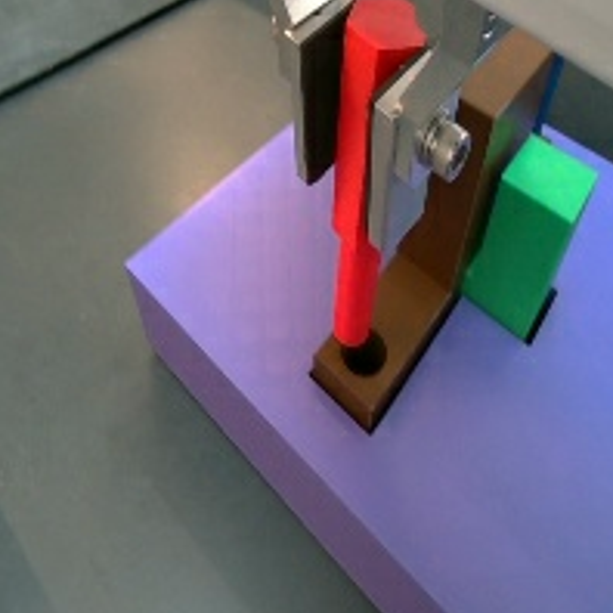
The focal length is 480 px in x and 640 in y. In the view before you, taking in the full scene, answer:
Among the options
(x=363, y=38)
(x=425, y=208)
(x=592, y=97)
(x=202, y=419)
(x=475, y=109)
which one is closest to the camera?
(x=363, y=38)

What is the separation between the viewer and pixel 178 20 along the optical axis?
46.0cm

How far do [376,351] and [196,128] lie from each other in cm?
23.7

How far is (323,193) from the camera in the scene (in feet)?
0.86

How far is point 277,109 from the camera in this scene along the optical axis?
0.39 metres

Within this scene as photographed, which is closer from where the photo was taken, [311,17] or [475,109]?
[311,17]

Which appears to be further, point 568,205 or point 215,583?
point 215,583

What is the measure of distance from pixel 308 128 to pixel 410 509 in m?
0.11

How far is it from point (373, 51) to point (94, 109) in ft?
1.09

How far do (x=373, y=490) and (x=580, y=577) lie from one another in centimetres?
7.6

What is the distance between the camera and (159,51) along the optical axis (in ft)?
1.42

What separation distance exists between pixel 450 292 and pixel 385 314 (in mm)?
32

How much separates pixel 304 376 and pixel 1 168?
27.9cm

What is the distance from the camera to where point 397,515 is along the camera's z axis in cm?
17.8

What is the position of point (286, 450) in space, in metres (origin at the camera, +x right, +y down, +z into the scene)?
(-0.008, 0.044, 0.198)

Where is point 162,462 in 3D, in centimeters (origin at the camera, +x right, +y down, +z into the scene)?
(-7.2, 5.8, 24.6)

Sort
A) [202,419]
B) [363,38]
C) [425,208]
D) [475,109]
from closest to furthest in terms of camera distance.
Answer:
[363,38] → [475,109] → [425,208] → [202,419]

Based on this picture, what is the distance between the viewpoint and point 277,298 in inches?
8.97

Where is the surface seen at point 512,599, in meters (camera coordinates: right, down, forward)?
(0.071, 0.076, 0.164)

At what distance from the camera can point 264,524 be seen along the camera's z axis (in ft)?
0.76

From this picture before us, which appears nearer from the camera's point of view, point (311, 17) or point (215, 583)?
point (311, 17)

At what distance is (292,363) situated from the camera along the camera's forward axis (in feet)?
0.69

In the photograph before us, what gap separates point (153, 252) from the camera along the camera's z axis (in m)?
0.24
